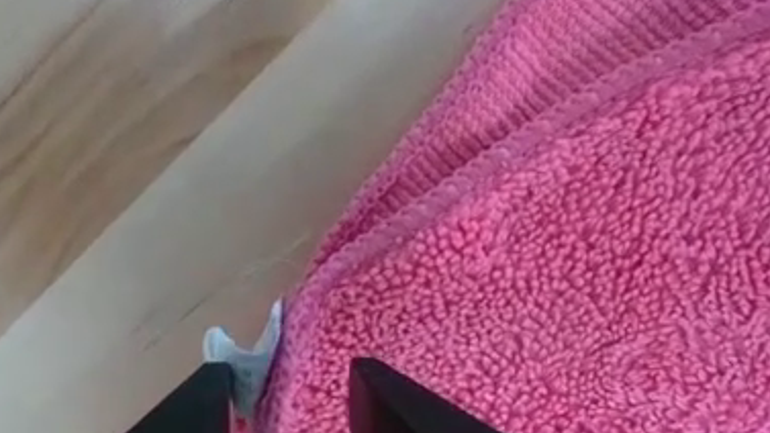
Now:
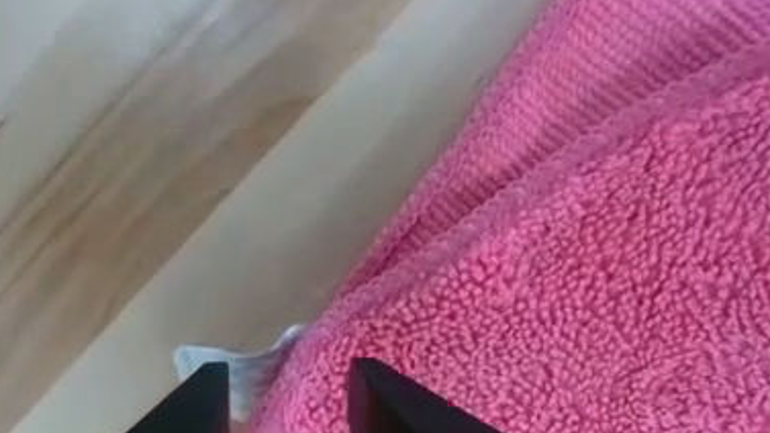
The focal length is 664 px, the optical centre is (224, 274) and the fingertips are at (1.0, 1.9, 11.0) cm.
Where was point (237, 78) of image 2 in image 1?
[209, 9]
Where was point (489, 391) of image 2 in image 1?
[457, 360]
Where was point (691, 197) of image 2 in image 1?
[681, 166]
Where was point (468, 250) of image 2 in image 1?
[448, 214]
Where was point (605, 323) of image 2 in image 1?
[581, 295]
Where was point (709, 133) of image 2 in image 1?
[708, 98]
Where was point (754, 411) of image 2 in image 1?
[722, 390]
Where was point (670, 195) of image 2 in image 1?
[660, 163]
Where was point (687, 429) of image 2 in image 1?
[654, 406]
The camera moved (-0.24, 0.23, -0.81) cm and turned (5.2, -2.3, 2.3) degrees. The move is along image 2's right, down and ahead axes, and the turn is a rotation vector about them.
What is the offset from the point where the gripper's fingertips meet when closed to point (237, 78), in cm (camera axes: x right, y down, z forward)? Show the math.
Match in image 1: (209, 9)
Lens distortion: small, but the parallax is too slight for a reliable depth
Depth by eye ≈ 12.2 cm
Right of the camera = (x − centre x) × depth ÷ focal length = (237 − 224) × 12.2 ÷ 664 = 0.2 cm
Down from the camera = (y − centre y) × depth ÷ focal length = (78 − 274) × 12.2 ÷ 664 = -3.6 cm
Offset = (right, down, depth) − fingertips = (0.2, -3.6, 12.2) − (1.0, 1.9, 11.0) = (-0.8, -5.5, 1.2) cm
Between the fingers? no
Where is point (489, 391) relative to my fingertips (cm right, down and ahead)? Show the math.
Match in image 1: (457, 360)
Lens distortion: small
Without the rotation = (457, 360) rotated by (-5.2, 2.3, -2.3) degrees = (496, 414)
Shift in y = 414 − 391 = 23 px
Pixels from centre = 414 − 274 = 140 px
Depth = (focal length × move down − pixels from centre × move ahead) ÷ shift = (664 × 0.23 − 140 × (-0.81)) ÷ 23 = (152.72 − (-113.4)) ÷ 23 = 266.12 ÷ 23 = 11.6 cm
Right of the camera = (x − centre x) × depth ÷ focal length = (489 − 224) × 11.6 ÷ 664 = 4.6 cm
Down from the camera = (y − centre y) × depth ÷ focal length = (391 − 274) × 11.6 ÷ 664 = 2.0 cm
Offset = (right, down, depth) − fingertips = (4.6, 2.0, 11.6) − (1.0, 1.9, 11.0) = (3.6, 0.1, 0.6) cm
Between the fingers? maybe
